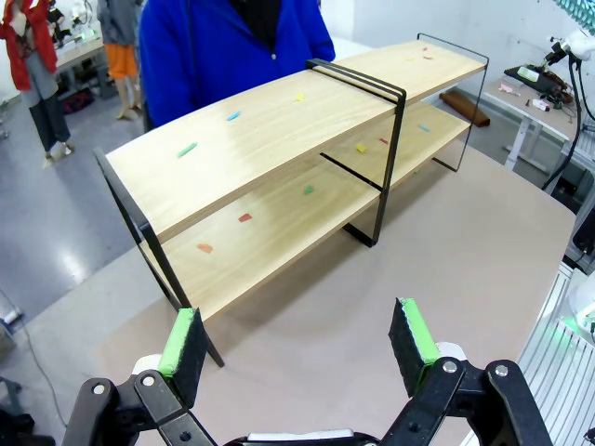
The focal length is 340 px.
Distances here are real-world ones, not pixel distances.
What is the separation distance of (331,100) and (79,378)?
163.8 centimetres

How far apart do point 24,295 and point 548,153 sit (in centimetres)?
421.6

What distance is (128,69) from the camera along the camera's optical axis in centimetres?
247.2

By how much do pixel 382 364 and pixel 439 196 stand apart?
490 millimetres

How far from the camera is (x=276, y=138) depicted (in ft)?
1.36

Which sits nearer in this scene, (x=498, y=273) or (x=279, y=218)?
(x=279, y=218)

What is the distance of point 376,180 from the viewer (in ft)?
2.09

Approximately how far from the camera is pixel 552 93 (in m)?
1.58

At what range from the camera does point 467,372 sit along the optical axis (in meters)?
0.09

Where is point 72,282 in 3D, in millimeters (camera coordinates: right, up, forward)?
(-1328, -324, 1665)

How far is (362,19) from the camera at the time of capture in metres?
2.56

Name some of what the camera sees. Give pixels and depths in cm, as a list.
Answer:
- shelves (260, 140): 41.3 cm

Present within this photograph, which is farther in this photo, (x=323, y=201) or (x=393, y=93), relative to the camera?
(x=323, y=201)

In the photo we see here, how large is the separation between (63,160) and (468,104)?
379.3cm

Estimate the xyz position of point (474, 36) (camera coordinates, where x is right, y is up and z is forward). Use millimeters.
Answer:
(1736, 1874, 2609)

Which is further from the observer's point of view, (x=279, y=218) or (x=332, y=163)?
(x=332, y=163)

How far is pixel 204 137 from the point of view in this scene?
424mm

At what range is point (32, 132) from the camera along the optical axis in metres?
3.01
